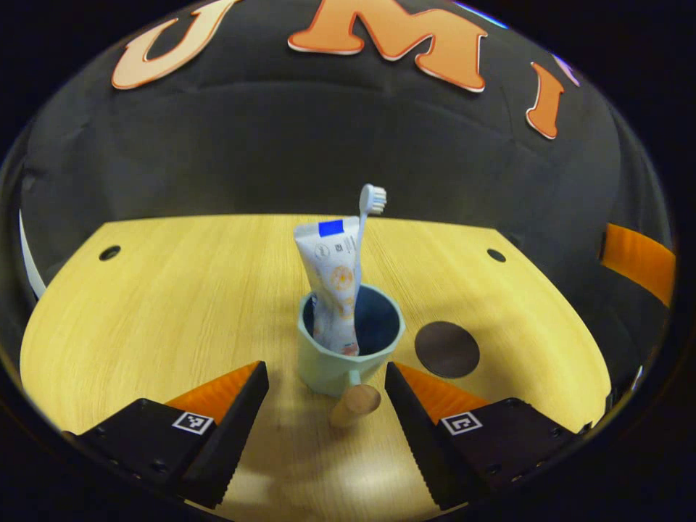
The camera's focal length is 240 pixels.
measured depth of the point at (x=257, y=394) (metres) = 0.11
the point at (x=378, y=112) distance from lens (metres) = 0.33
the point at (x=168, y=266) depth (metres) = 0.31
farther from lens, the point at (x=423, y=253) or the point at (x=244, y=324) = point at (x=423, y=253)
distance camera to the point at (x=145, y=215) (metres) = 0.38
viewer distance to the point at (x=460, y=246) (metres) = 0.52
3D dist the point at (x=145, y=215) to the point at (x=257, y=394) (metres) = 0.54
